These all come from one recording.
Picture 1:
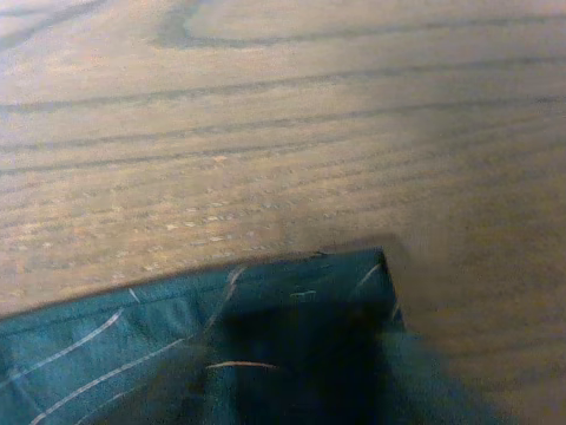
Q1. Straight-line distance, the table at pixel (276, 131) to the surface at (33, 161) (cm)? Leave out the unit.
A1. 9.9

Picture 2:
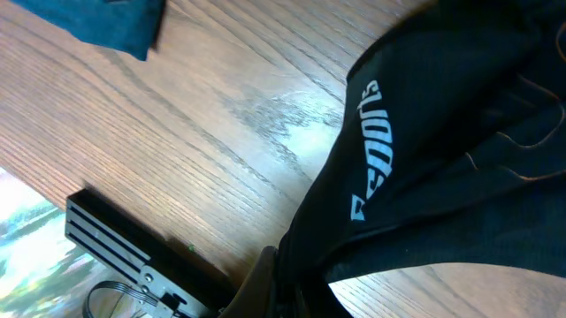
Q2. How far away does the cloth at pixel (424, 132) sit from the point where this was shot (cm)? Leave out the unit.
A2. 15.9

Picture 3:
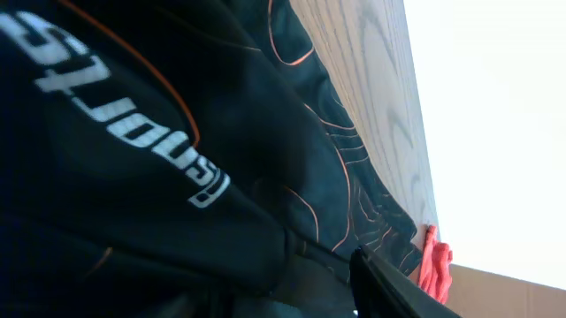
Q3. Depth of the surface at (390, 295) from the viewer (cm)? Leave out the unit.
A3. 6.3

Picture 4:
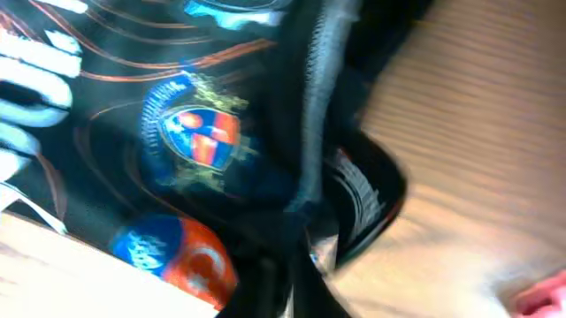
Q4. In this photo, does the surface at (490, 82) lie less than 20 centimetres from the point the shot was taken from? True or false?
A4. True.

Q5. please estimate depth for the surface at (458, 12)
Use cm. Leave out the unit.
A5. 14.2

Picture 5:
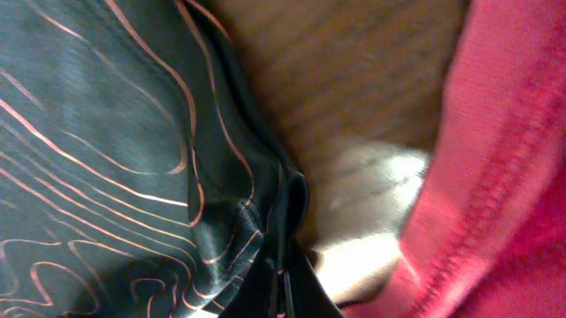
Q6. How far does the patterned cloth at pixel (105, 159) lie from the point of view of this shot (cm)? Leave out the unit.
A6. 9.6

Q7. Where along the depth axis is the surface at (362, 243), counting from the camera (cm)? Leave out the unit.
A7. 8.3

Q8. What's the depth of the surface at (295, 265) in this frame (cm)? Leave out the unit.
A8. 7.7

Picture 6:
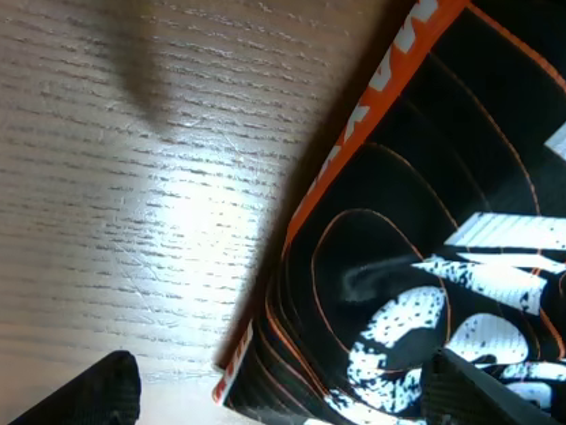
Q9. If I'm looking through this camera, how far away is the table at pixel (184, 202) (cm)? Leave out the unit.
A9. 13.7

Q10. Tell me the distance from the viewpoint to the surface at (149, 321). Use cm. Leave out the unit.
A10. 16.3

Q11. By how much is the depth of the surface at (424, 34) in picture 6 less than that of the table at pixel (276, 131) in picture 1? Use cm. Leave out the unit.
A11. 3.3

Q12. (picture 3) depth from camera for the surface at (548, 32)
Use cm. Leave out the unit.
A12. 24.1

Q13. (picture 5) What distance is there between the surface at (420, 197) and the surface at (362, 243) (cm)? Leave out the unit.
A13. 2.4

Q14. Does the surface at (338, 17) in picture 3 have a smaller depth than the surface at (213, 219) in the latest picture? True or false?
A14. False.

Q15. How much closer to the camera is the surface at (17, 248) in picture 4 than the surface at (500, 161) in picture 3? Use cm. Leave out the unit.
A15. 22.6

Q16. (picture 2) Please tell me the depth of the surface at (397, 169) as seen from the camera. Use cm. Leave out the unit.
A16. 16.9

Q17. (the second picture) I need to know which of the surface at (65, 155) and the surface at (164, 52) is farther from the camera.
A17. surface at (65, 155)

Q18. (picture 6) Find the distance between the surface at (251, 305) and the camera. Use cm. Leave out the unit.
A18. 16.5

